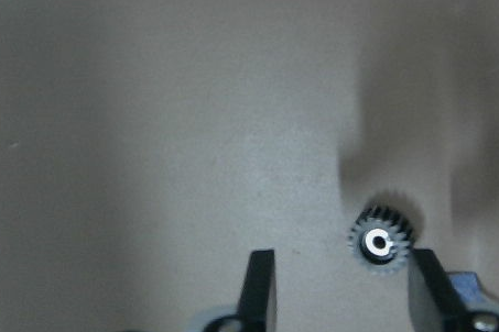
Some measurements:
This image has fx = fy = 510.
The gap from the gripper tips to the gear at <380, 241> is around 2.9 centimetres.
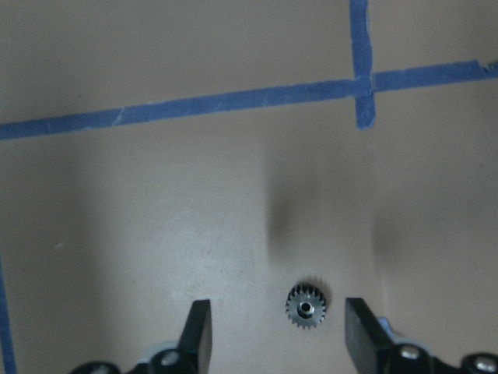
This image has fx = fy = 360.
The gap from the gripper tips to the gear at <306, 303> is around 4.6 centimetres.
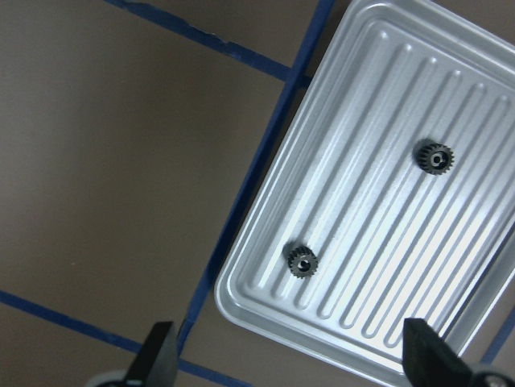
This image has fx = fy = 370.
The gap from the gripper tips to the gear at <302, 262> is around 12.2 centimetres.
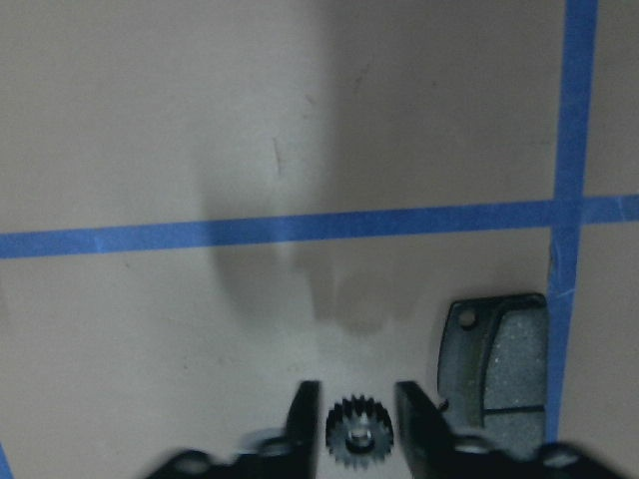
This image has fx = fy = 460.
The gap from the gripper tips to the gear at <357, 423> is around 0.6 centimetres.
